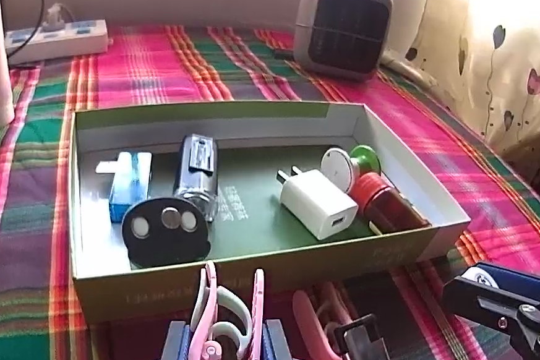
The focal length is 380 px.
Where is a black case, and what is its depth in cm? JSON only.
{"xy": [197, 175], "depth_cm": 22.3}
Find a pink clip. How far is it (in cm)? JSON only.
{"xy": [223, 358], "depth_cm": 11.3}
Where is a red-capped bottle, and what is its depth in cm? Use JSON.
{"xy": [387, 203], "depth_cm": 22.3}
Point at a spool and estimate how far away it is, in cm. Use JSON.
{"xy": [350, 163], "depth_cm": 24.0}
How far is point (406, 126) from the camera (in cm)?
37.9
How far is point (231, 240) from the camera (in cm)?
22.0
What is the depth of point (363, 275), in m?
0.217
